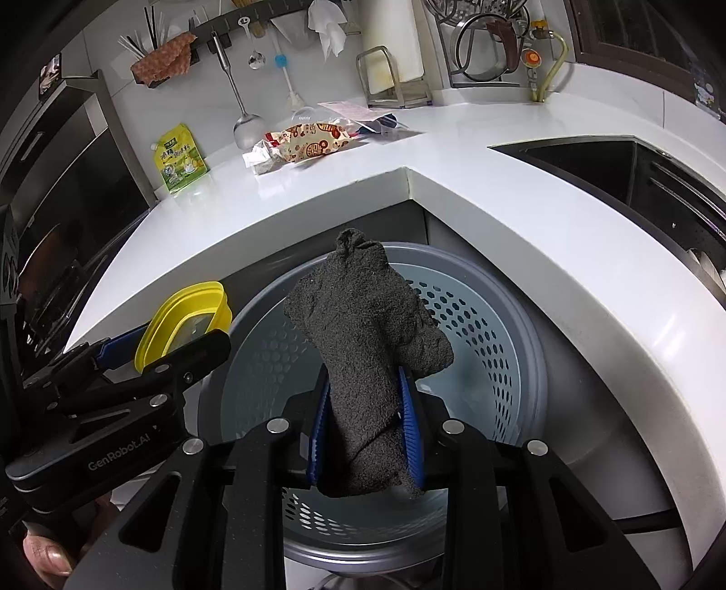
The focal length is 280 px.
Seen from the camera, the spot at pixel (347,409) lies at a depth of 95 millimeters.
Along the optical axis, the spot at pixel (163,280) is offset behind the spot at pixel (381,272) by 89 millimeters.
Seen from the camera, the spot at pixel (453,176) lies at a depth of 196 millimeters.
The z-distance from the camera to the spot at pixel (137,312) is 226 millimeters.
